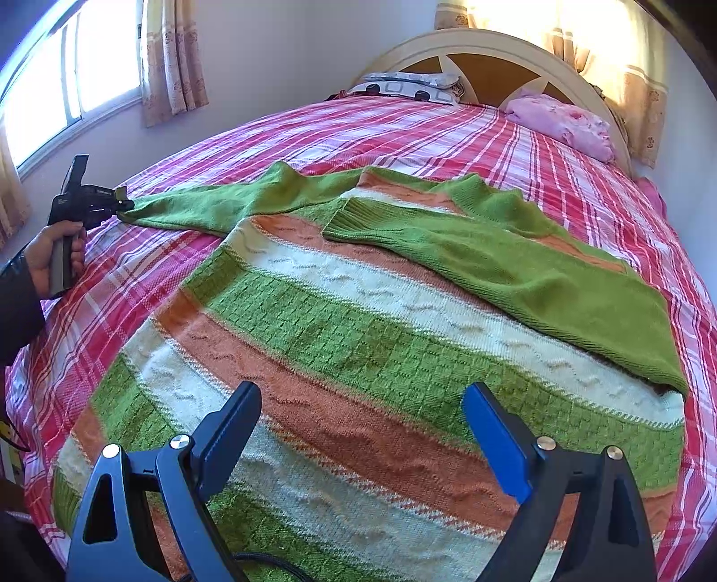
Q1. At which pixel can you see a striped sweater, and how far away, in inches?
A1. (359, 357), 5 inches

Q2. Guess how far the plaid bed at (448, 130) is from the lens. I need it in inches. Round it. Leave out the unit.
A2. 23

Q3. Which has the larger distance to the camera, the spot at (575, 406) or the spot at (227, 331)?
A3. spot at (227, 331)

Q4. Next, the distance between the spot at (170, 290) and the spot at (152, 330). I need it in inches. Round it. Leave out the unit.
A4. 2

